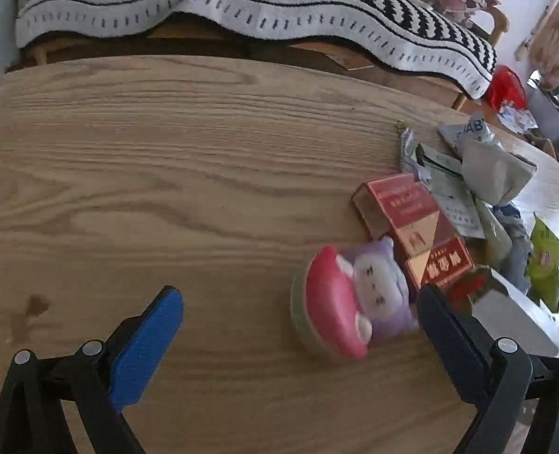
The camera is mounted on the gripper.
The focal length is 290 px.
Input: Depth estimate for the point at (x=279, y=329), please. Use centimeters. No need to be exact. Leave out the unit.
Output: 15
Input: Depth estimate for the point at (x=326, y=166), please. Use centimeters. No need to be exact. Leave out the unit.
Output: 22
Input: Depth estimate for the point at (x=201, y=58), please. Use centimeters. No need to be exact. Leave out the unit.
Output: 28
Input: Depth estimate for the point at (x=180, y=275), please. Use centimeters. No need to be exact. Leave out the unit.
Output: 16
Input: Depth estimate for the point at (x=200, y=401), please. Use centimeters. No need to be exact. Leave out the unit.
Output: 12
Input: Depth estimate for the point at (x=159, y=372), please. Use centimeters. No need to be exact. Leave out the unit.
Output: 13
